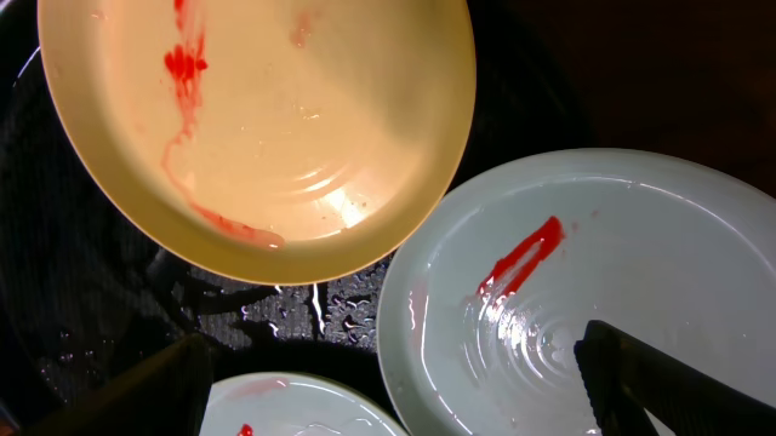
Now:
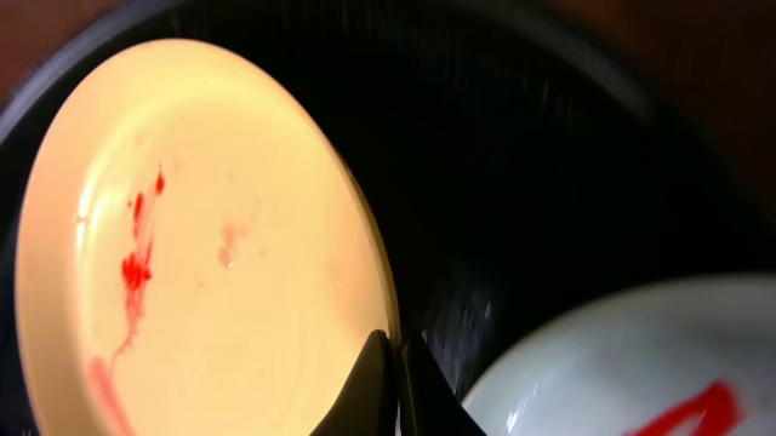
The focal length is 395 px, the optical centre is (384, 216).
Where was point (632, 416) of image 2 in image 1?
[504, 249]
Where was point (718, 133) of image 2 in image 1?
[566, 44]
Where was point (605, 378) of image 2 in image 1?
[487, 227]
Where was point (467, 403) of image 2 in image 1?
[399, 256]
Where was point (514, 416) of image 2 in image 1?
[431, 260]
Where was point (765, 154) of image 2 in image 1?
[596, 58]
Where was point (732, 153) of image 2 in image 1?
[575, 59]
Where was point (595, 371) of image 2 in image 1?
[480, 223]
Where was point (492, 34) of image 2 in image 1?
out of view
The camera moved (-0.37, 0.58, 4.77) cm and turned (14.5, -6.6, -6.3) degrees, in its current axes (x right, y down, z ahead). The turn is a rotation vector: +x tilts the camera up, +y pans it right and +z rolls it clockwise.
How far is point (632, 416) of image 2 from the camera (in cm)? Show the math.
Same point in image 1: (504, 249)
Lens distortion: small
Without the rotation = (504, 249) rotated by (-14.5, 6.6, 6.3) degrees = (554, 376)
Parallax in x = 554 - 632 = -78 px
Pixels from centre = 554 - 384 = 170 px
Depth = (focal length * move right - pixels from centre * move ahead) / parallax = (395 * (-0.37) - 170 * 4.77) / (-78) = (-146.15 - 810.9) / (-78) = -957.05 / (-78) = 12.3 cm
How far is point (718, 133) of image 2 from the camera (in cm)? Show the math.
Same point in image 1: (566, 44)
Lens distortion: small
Without the rotation = (566, 44) rotated by (-14.5, 6.6, 6.3) degrees = (622, 169)
Parallax in x = 622 - 718 = -96 px
Pixels from centre = 622 - 384 = 238 px
Depth = (focal length * move right - pixels from centre * move ahead) / parallax = (395 * (-0.37) - 238 * 4.77) / (-96) = (-146.15 - 1135.26) / (-96) = -1281.41 / (-96) = 13.3 cm
